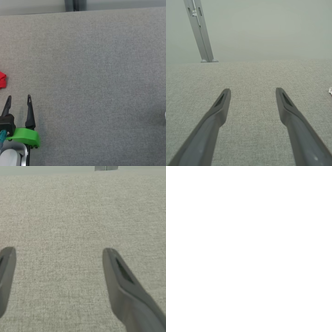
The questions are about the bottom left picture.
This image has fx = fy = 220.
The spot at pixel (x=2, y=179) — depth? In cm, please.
~34.3 cm.
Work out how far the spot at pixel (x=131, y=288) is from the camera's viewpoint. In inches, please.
~3.3 in.
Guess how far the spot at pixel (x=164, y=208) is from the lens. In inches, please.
~10.3 in.
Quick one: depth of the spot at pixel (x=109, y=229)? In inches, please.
~9.1 in.
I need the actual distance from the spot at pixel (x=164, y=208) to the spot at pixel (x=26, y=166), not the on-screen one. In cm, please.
~50.1 cm.
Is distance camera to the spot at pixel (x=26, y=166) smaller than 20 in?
No.
